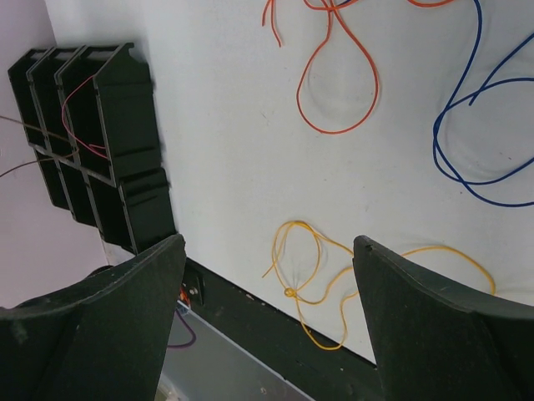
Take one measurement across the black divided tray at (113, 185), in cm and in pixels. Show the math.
Real size ≈ 30.5 cm
Edges: (75, 47), (106, 240)
Size in the image = √((106 − 75)² + (240 − 47)²) = 195 px
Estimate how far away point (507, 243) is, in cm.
23.2
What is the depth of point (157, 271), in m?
0.11
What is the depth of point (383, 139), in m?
0.27
